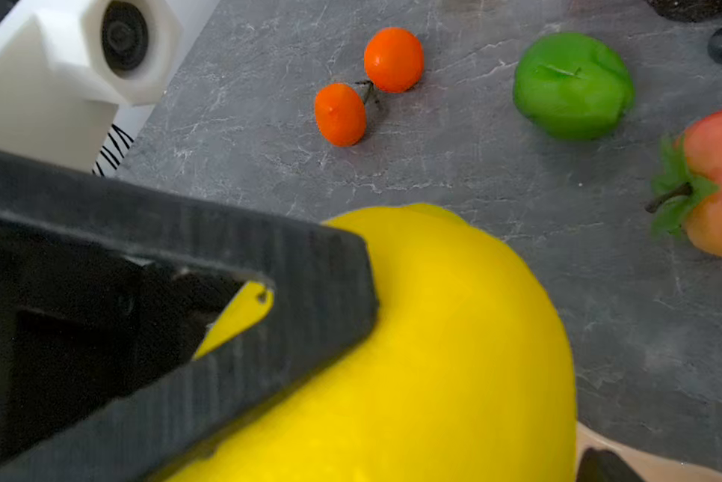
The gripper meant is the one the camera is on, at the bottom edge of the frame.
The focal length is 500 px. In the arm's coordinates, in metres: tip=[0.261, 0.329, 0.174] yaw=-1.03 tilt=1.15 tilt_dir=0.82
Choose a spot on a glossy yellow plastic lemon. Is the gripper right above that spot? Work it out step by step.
Glossy yellow plastic lemon: at (382, 444)
Going straight down, the gripper lands at: (378, 475)
Error right in the image ≈ 0.018 m
Error up in the image ≈ -0.001 m
Image right, in the arm's axes = (cos(yaw), sin(yaw)) = (cos(-1.03), sin(-1.03)) = (0.515, -0.857)
Image up, in the arm's axes = (-sin(yaw), cos(yaw)) = (0.857, 0.515)
Move = error right * image right + error up * image up = 0.018 * (0.515, -0.857) + (-0.001) * (0.857, 0.515) = (0.008, -0.016) m
Target = tip + move = (0.261, 0.329) + (0.008, -0.016) = (0.269, 0.313) m
Length of the move = sqrt(0.008^2 + (-0.016)^2) = 0.018 m
Lined up (within 0.02 m)? 0.018 < 0.02, so yes
